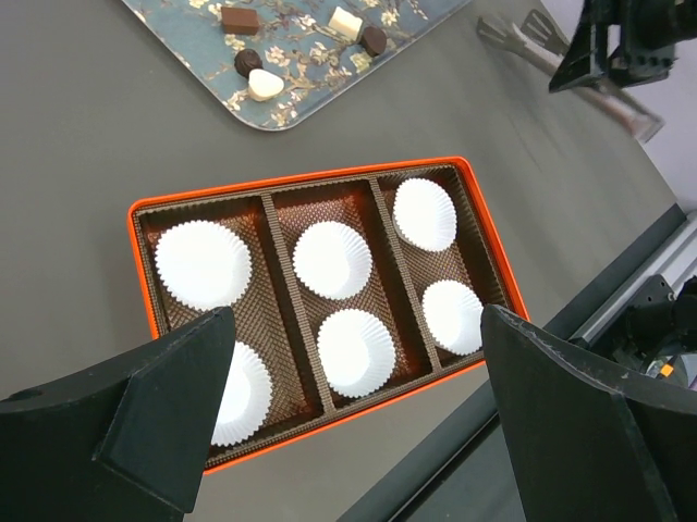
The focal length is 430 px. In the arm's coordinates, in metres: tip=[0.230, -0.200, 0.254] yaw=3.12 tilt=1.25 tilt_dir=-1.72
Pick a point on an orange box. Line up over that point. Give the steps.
Orange box: pixel (279, 314)
Spot straight below the gripper: (265, 372)
Gap right in the picture ≈ 0.011 m
Gap up in the picture ≈ 0.051 m
Picture right, in the arm's axes = (cos(yaw), sin(yaw)) = (cos(3.12), sin(3.12)) = (-1.000, 0.022)
Picture up, in the arm's axes = (-sin(yaw), cos(yaw)) = (-0.022, -1.000)
Move = gap right · picture right + gap up · picture up = 0.011 · (-1.000, 0.022) + 0.051 · (-0.022, -1.000) = (-0.012, -0.051) m
Target = tip + move = (0.230, -0.200) + (-0.012, -0.051) = (0.218, -0.251) m
Distance to move = √((-0.012)² + (-0.051)²) = 0.052 m
Lined up to begin with (within 0.02 m)? 0.052 ≥ 0.02, so no
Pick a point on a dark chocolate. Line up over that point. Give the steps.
Dark chocolate: pixel (374, 38)
Spot straight below the gripper: (265, 372)
Gap right in the picture ≈ 0.095 m
Gap up in the picture ≈ 0.377 m
Picture right, in the arm's axes = (cos(yaw), sin(yaw)) = (cos(3.12), sin(3.12)) = (-1.000, 0.022)
Picture up, in the arm's axes = (-sin(yaw), cos(yaw)) = (-0.022, -1.000)
Move = gap right · picture right + gap up · picture up = 0.095 · (-1.000, 0.022) + 0.377 · (-0.022, -1.000) = (-0.103, -0.375) m
Target = tip + move = (0.230, -0.200) + (-0.103, -0.375) = (0.127, -0.575) m
Distance to move = √((-0.103)² + (-0.375)²) = 0.389 m
Lined up to begin with (within 0.02 m)? 0.389 ≥ 0.02, so no
